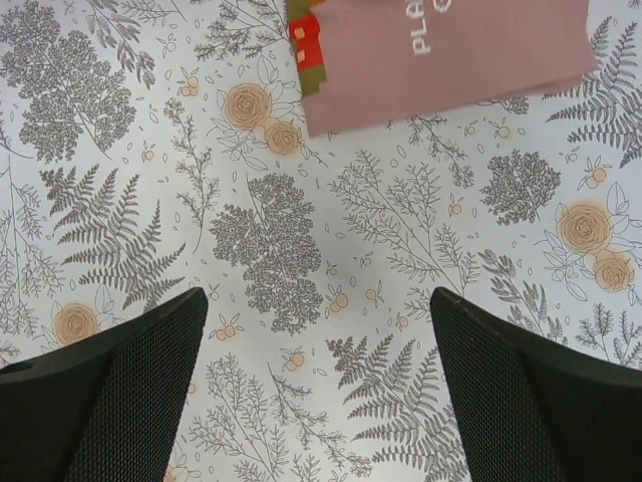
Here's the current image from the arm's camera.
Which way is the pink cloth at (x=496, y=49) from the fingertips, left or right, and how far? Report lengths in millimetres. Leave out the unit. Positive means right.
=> 139
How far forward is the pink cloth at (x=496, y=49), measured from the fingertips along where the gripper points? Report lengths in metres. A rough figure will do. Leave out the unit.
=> 0.24
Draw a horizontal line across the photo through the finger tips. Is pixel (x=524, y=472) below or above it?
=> below
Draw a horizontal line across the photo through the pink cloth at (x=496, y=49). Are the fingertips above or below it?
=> below
